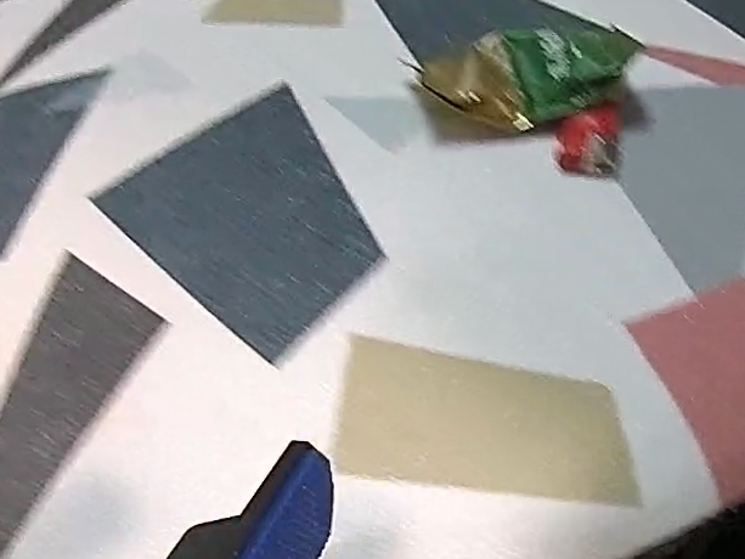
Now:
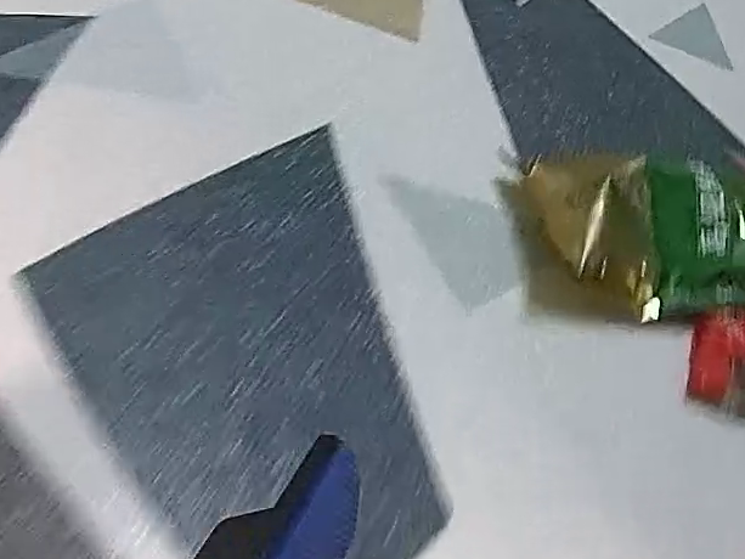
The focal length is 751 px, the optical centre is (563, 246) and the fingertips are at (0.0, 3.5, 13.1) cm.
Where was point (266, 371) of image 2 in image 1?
[258, 207]
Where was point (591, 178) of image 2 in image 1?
[462, 55]
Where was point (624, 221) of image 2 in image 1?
[489, 72]
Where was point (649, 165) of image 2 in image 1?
[504, 38]
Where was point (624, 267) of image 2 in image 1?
[494, 99]
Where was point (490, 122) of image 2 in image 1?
[399, 55]
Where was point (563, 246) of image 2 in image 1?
[446, 92]
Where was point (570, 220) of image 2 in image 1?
[449, 77]
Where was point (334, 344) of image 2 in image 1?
[301, 186]
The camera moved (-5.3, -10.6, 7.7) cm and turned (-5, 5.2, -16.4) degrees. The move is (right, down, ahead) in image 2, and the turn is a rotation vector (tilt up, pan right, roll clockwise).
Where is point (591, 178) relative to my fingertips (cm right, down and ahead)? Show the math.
Same point in image 1: (462, 55)
Lens distortion: small
Without the rotation = (462, 55) rotated by (5, -5.2, 16.4) degrees = (459, -51)
Parallax in y = -51 − 178 = -229 px
Pixels from centre = -51 − 246 = -297 px
Depth = (focal length × move down − pixels from centre × move ahead) / parallax = (751 × (-10.6) − (-297) × 7.7) / (-229) = (-7960.6 − (-2286.9)) / (-229) = -5673.7 / (-229) = 24.8 cm
Right of the camera = (x − centre x) × depth / focal length = (591 − 563) × 24.8 / 751 = 0.9 cm
Down from the camera = (y − centre y) × depth / focal length = (178 − 246) × 24.8 / 751 = -2.2 cm
Offset = (right, down, depth) − fingertips = (0.9, -2.2, 24.8) − (0.0, 3.5, 13.1) = (0.9, -5.7, 11.7) cm
Between the fingers? no
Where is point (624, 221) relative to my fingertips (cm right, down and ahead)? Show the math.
Same point in image 1: (489, 72)
Lens distortion: small
Without the rotation = (489, 72) rotated by (5, -5.2, 16.4) degrees = (481, -24)
Parallax in y = -24 − 221 = -245 px
Pixels from centre = -24 − 246 = -270 px
Depth = (focal length × move down − pixels from centre × move ahead) / parallax = (751 × (-10.6) − (-270) × 7.7) / (-245) = (-7960.6 − (-2079)) / (-245) = -5881.6 / (-245) = 24.0 cm
Right of the camera = (x − centre x) × depth / focal length = (624 − 563) × 24.0 / 751 = 1.9 cm
Down from the camera = (y − centre y) × depth / focal length = (221 − 246) × 24.0 / 751 = -0.8 cm
Offset = (right, down, depth) − fingertips = (1.9, -0.8, 24.0) − (0.0, 3.5, 13.1) = (1.9, -4.3, 10.9) cm
Between the fingers? no
